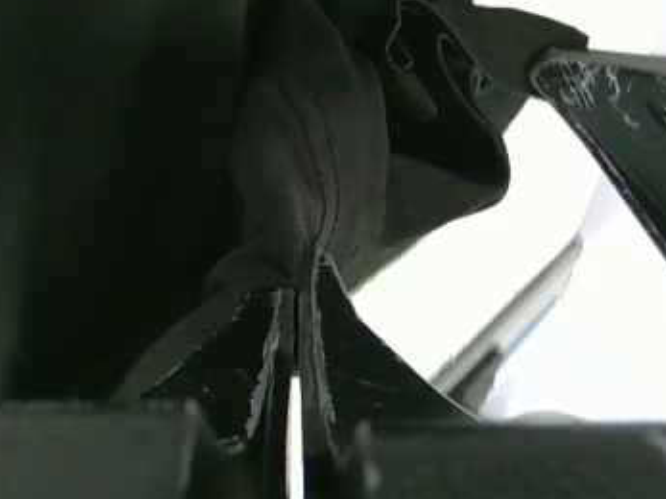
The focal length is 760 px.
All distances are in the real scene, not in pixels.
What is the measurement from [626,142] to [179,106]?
14.0 cm

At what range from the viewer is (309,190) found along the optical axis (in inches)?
7.87

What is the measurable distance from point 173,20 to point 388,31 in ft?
0.28

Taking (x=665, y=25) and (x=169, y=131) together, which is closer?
(x=169, y=131)

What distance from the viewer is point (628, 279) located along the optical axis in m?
0.81

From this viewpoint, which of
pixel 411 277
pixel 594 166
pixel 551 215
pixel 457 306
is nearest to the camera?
pixel 411 277

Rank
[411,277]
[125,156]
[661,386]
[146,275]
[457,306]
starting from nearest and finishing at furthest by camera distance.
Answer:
[125,156]
[146,275]
[411,277]
[457,306]
[661,386]

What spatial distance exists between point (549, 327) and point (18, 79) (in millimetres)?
808

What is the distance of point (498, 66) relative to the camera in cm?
23.7

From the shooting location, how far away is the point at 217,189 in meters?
0.21

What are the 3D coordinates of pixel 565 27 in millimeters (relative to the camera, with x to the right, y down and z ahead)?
(76, -73, 243)

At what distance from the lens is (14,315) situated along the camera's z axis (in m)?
0.18

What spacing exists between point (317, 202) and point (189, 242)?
4.1 centimetres

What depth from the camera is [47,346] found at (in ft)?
0.63

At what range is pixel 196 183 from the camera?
0.21 meters

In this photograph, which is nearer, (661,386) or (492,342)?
(492,342)

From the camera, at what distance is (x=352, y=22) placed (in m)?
0.23

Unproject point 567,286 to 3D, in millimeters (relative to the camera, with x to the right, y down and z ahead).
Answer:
(257, 39, 843)

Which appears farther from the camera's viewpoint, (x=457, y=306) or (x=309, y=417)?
(x=457, y=306)

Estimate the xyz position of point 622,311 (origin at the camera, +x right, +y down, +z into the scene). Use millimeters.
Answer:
(310, 65, 825)

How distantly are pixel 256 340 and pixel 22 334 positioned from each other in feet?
0.35

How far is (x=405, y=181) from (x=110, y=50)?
10.9cm

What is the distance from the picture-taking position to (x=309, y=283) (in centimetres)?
12.6
